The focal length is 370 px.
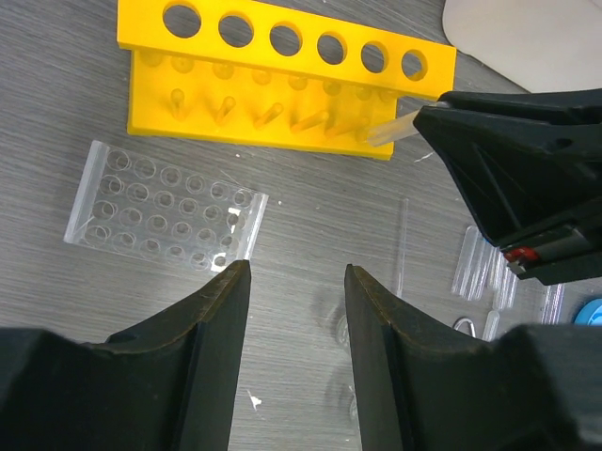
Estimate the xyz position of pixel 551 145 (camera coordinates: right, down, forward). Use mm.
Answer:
(95, -31, 138)

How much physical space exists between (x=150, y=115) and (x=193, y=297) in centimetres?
22.6

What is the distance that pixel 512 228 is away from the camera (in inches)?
6.94

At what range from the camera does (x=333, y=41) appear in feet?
1.108

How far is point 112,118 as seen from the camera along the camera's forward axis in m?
0.288

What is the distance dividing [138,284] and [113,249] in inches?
1.39

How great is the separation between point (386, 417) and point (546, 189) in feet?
0.428

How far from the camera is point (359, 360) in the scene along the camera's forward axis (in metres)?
0.109

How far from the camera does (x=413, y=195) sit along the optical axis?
0.379 metres

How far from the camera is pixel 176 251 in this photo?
312 millimetres

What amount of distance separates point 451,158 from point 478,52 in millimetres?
243

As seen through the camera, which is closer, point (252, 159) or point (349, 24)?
point (349, 24)

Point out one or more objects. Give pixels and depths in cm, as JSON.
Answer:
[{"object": "tube", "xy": [390, 132], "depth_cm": 24.1}, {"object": "yellow rack", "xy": [282, 85], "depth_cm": 31.3}]

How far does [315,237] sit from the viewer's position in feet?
1.149

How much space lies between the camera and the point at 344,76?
0.248 m

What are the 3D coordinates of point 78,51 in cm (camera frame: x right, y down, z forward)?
(-16.9, -13.4, 27.7)

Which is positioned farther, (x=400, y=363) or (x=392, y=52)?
(x=392, y=52)

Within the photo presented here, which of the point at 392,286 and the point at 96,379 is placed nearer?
the point at 96,379
